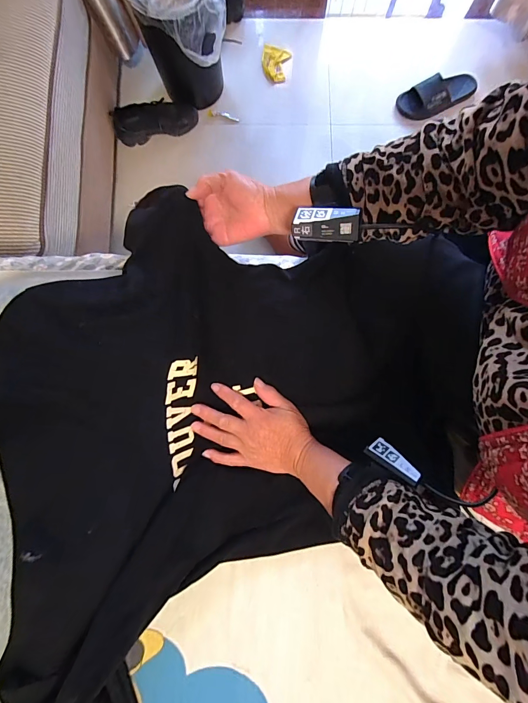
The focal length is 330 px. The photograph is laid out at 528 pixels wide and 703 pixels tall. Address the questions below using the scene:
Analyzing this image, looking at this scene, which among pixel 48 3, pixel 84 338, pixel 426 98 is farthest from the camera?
pixel 426 98

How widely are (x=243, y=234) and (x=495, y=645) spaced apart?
0.414 m

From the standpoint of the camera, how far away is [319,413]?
454mm

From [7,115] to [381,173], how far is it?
32.34 inches

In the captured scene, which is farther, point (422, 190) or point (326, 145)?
point (326, 145)

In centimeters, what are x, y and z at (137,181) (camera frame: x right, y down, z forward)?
(-42.4, -57.8, 105.5)

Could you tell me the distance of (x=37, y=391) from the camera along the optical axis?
12.63 inches

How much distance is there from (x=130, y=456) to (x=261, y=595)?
24.3 centimetres

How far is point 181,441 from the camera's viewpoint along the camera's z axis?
434 millimetres

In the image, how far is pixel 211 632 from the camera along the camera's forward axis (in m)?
0.441

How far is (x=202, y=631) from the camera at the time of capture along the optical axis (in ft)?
1.447

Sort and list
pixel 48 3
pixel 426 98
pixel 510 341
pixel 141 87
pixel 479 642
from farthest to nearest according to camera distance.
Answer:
pixel 141 87
pixel 426 98
pixel 48 3
pixel 510 341
pixel 479 642

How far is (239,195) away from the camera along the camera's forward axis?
1.230 ft

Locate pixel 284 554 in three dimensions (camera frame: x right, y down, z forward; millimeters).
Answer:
(27, 249, 435)

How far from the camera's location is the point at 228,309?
0.449 meters

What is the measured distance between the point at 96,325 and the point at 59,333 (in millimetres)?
33

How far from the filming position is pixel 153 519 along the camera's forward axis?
0.386 meters

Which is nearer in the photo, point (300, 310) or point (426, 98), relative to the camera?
point (300, 310)

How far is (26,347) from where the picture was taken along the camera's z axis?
0.313 m

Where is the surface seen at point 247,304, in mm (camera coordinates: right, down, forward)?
(-22, -71, 454)

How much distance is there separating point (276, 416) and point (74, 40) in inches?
39.74

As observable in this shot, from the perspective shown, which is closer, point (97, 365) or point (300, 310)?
point (97, 365)

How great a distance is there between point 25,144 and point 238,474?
0.803 metres
